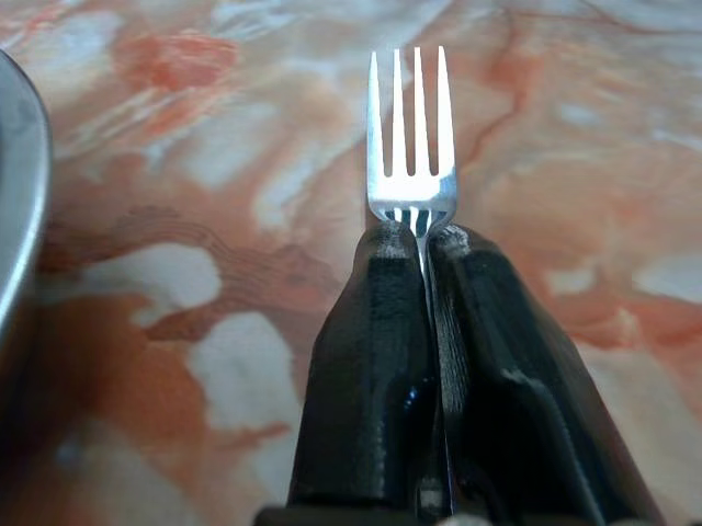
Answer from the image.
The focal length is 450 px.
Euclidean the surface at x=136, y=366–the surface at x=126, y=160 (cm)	7.6
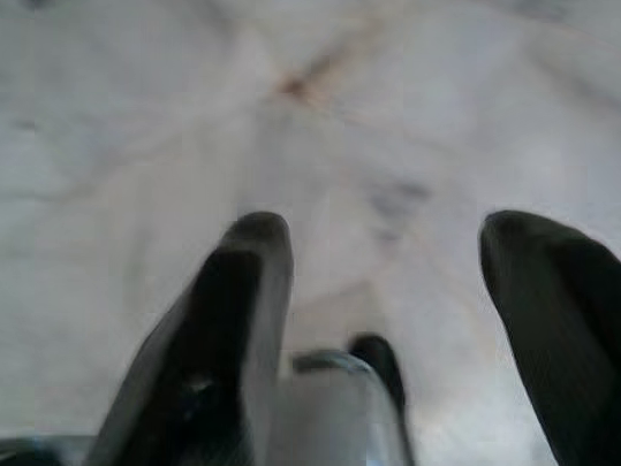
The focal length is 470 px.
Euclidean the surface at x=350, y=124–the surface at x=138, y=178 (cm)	36.3
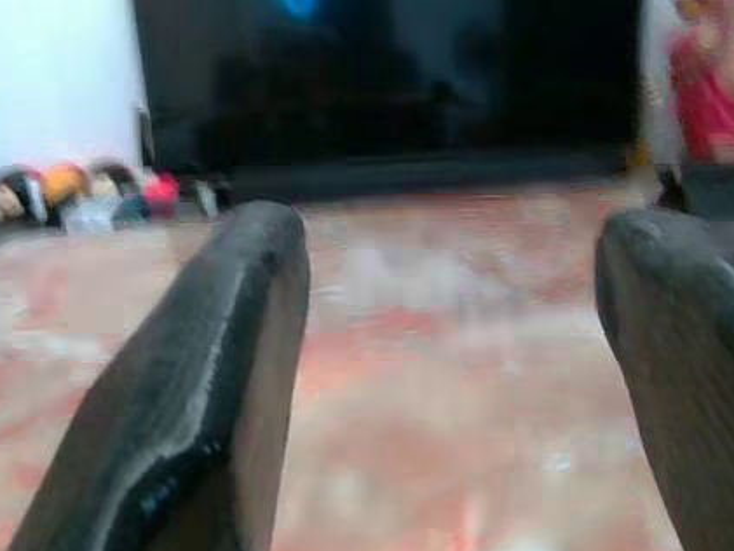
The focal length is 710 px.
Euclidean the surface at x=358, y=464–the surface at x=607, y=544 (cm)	10.8
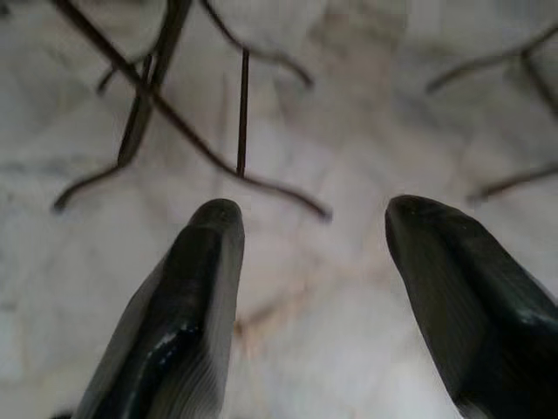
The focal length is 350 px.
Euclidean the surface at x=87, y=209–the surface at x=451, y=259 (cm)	90.9
